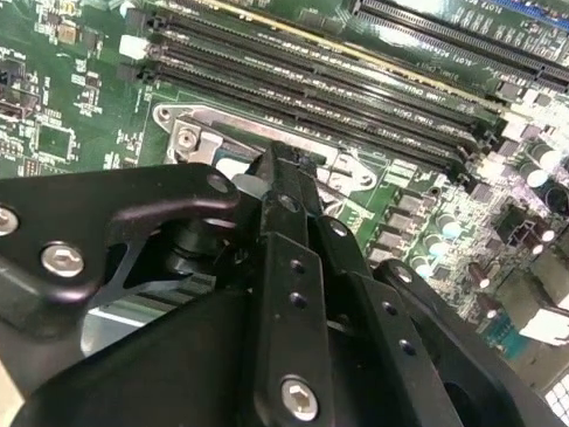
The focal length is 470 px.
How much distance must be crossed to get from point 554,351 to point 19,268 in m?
0.247

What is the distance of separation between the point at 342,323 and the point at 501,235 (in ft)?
0.505

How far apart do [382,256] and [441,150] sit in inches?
2.24

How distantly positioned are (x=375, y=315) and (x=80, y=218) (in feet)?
0.186

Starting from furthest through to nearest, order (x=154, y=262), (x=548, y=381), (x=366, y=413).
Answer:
(x=548, y=381) → (x=154, y=262) → (x=366, y=413)

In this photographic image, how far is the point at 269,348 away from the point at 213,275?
0.141ft

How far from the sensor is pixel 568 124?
0.199 meters

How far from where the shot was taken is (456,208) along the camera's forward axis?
0.724ft

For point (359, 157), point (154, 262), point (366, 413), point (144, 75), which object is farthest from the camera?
point (359, 157)

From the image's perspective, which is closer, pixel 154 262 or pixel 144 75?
pixel 154 262

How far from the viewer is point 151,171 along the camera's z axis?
0.099 meters

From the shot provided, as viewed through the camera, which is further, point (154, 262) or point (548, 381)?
point (548, 381)

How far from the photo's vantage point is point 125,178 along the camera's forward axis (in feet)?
0.302

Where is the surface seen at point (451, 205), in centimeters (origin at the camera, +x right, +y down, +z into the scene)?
(7.7, -0.4, 22.0)

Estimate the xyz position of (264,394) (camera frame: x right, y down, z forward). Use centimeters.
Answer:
(-0.3, 2.4, 6.2)

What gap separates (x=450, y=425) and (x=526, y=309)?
0.174m

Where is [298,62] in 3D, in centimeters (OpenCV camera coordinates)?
(0.5, -5.9, 18.0)

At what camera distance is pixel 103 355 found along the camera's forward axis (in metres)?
0.064

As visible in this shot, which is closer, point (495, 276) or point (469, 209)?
point (469, 209)

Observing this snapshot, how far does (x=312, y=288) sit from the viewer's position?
0.290 feet

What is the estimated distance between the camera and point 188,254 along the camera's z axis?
10.5 centimetres

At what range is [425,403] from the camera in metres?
0.074

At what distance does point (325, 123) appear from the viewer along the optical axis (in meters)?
0.193
